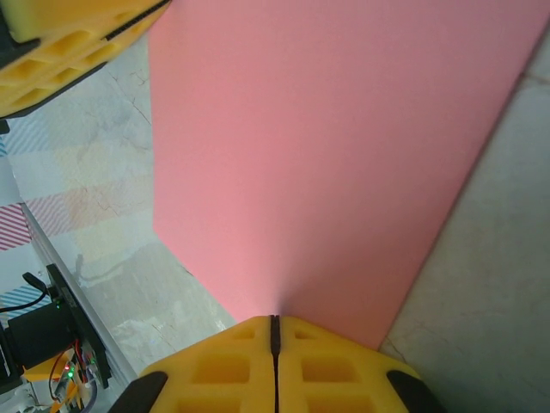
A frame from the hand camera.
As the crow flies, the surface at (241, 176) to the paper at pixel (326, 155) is 1.2 in.
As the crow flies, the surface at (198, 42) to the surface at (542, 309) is 3.5 in.
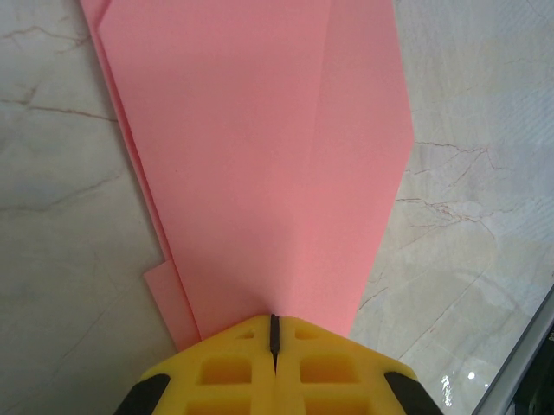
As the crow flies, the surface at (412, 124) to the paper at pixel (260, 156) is 2.9 in.
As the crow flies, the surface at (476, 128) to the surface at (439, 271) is 2.8 in.
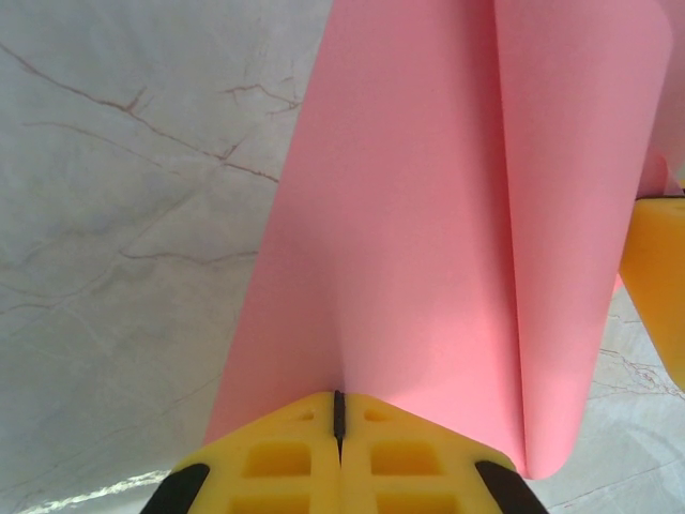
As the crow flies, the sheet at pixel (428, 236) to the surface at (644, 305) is 2.1 in.
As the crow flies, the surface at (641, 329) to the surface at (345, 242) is 4.3 in.
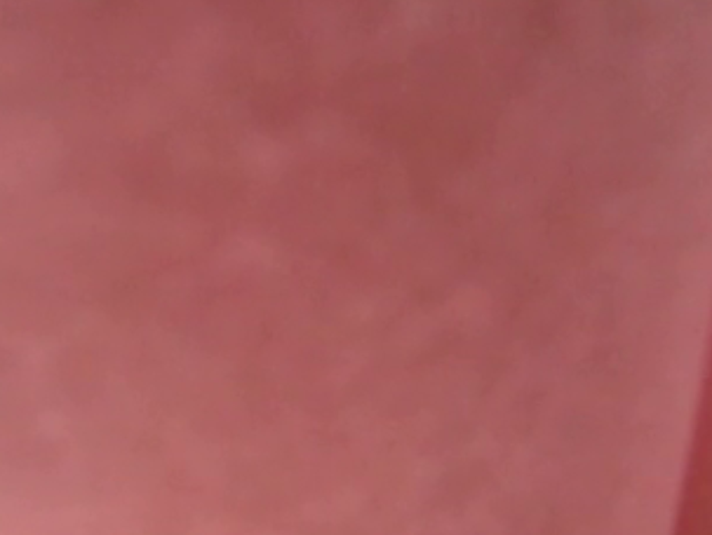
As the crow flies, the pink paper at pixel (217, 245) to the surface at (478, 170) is 0.6 in.
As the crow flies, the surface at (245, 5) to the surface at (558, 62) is 0.6 in.
